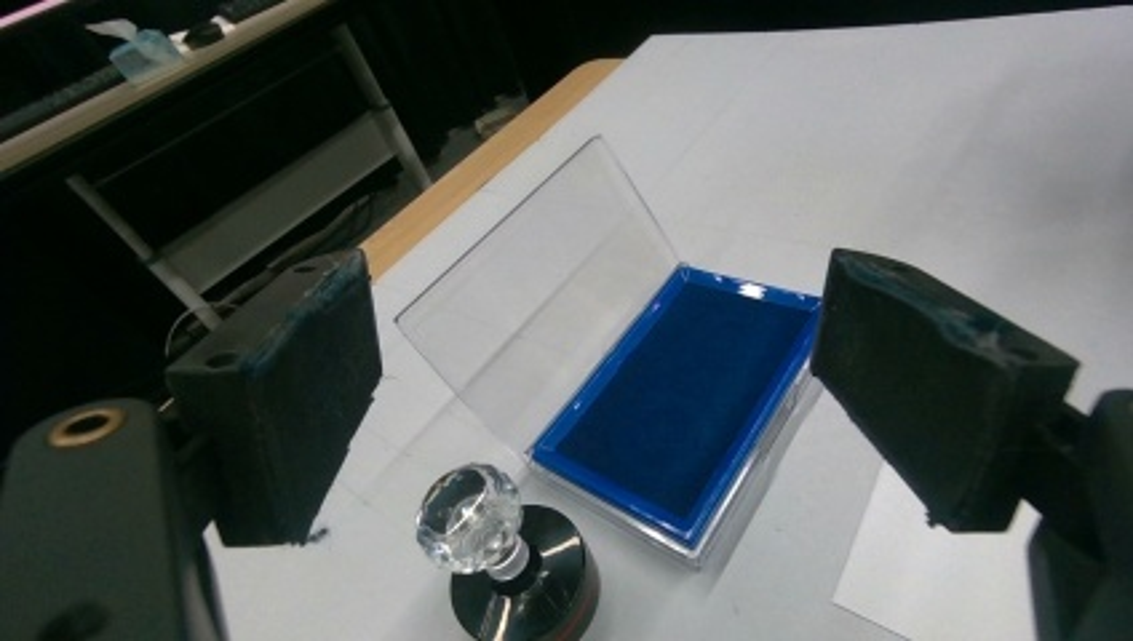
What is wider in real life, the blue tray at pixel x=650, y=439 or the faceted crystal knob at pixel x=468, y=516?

The blue tray.

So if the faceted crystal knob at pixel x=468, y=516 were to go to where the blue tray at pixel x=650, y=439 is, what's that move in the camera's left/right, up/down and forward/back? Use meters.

0.065 m to the right / 0.010 m up / 0.066 m forward.

